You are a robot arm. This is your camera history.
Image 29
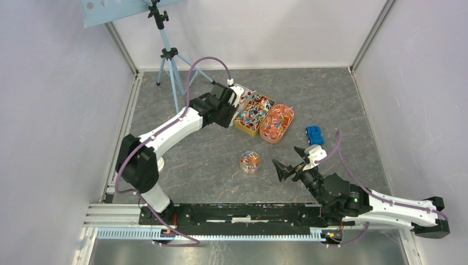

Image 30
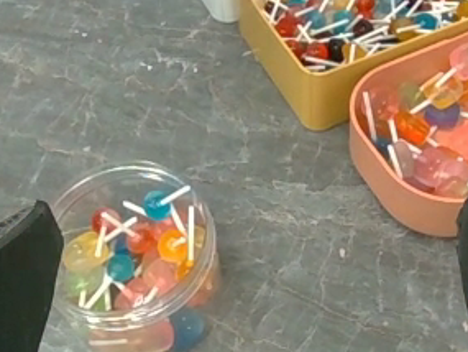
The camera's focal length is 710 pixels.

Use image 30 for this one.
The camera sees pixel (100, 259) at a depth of 0.36 m.
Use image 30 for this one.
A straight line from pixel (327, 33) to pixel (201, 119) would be 0.10 m long.
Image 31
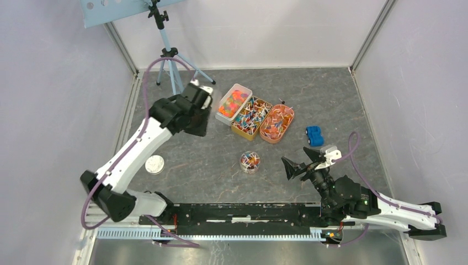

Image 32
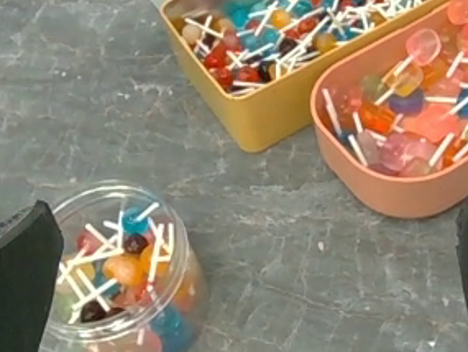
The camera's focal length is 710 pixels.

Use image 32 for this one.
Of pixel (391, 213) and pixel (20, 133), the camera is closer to pixel (391, 213).
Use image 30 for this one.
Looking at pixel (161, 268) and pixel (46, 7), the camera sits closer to pixel (161, 268).
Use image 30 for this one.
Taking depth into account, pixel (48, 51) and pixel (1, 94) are 0.05 m apart.
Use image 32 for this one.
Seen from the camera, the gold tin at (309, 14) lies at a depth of 0.49 m.
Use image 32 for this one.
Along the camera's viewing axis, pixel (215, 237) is 0.41 m out.
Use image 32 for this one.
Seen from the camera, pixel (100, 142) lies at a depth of 0.48 m.
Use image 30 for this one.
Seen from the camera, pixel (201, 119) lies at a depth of 0.45 m.
